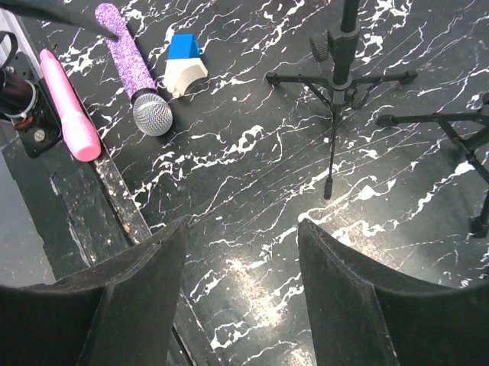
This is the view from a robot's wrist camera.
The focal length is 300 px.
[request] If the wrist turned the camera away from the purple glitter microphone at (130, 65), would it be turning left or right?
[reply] Right.
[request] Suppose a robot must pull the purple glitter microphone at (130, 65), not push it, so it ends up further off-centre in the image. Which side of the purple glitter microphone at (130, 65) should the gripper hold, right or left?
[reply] Left.
